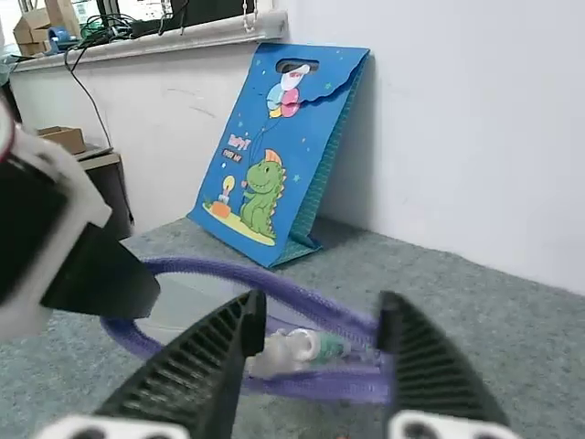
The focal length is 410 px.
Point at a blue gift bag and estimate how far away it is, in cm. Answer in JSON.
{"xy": [273, 145], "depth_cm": 49.9}
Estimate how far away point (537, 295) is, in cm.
37.8
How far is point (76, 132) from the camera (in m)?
1.214
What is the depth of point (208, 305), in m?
0.408
